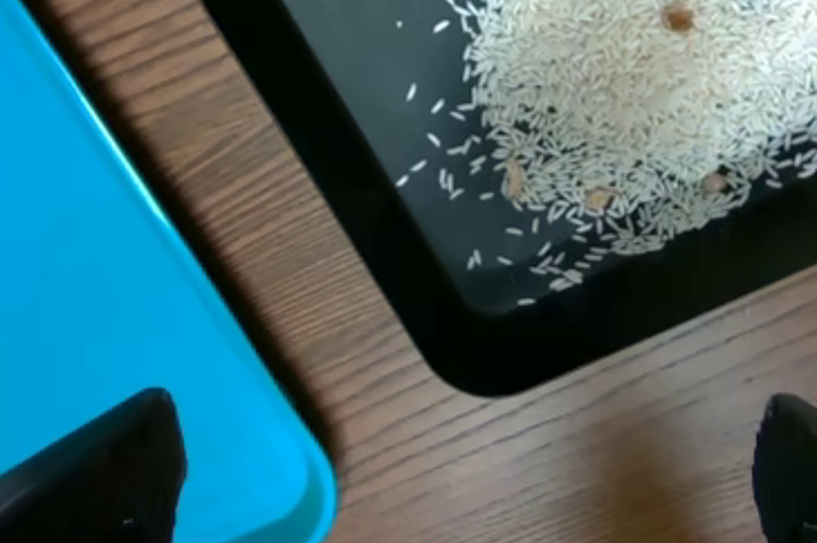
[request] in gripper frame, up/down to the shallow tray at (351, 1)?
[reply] 0.7 in up.
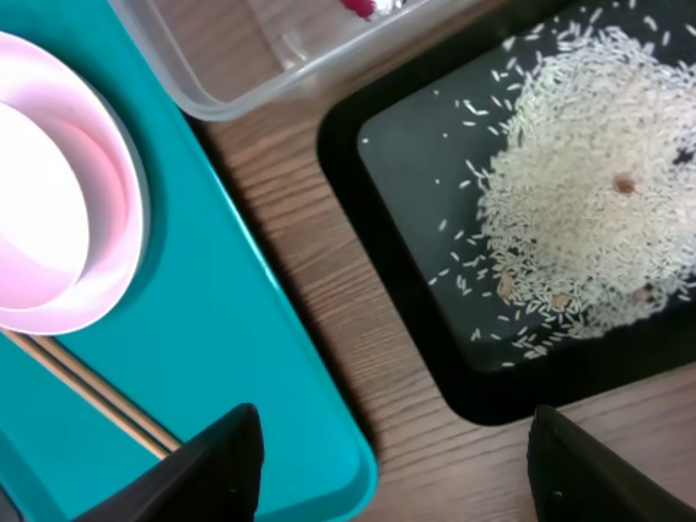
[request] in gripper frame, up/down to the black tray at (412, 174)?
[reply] 0.2 in up.
